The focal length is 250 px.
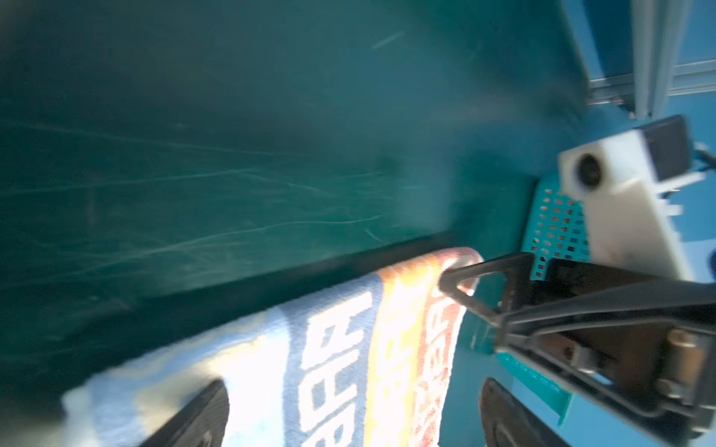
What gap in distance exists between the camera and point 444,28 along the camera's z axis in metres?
0.15

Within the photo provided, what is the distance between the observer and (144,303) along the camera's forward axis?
0.287 ft

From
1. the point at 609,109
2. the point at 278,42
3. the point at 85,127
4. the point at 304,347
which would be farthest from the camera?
the point at 609,109

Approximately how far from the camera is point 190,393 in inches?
3.47

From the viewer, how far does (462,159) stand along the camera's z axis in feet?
0.68

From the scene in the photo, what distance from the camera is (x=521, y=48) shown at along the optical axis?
230 mm

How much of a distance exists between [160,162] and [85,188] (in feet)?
0.06

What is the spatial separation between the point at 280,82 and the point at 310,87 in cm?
1.3

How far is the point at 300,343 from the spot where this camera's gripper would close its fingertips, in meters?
0.04

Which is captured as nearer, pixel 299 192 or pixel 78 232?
pixel 78 232

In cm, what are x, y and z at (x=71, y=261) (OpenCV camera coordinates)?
(-8.3, 0.8, 7.3)

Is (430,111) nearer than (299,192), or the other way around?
(299,192)

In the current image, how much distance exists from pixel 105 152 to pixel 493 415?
0.14 metres

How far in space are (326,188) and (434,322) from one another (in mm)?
150

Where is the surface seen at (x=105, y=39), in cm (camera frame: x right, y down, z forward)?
(-6.8, -4.9, 6.8)

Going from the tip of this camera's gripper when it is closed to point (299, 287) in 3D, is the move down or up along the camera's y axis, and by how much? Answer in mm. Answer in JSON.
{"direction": "up", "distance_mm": 24}

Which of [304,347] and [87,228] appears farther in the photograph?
[304,347]

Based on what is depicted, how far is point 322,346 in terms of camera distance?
129mm

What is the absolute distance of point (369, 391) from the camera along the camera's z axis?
17.2 cm

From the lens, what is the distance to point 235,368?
9.8 cm

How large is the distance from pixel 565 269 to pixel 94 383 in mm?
254

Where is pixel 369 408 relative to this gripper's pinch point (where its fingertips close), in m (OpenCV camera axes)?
(0.011, 0.066, 0.083)

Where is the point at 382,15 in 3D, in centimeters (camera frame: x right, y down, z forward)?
(1.3, -10.0, 12.3)

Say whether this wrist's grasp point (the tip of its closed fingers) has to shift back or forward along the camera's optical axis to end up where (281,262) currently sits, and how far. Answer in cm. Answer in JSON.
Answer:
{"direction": "forward", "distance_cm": 2.5}

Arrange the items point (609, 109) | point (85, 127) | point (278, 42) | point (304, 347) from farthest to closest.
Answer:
point (609, 109) → point (304, 347) → point (278, 42) → point (85, 127)

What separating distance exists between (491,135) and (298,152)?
19.9cm

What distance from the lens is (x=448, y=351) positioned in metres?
0.25
